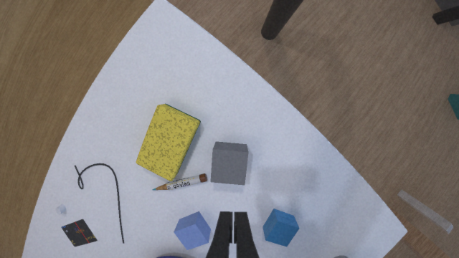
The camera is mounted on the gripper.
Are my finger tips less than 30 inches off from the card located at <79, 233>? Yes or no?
Yes
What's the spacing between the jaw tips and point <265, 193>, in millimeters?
Close to 214 millimeters.
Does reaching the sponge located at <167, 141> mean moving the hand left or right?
From what I can see, left.
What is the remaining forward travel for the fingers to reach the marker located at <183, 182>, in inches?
Still 7.2 inches.
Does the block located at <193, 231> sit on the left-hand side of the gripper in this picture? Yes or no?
Yes
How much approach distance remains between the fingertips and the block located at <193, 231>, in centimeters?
15.5 centimeters from the fingertips.
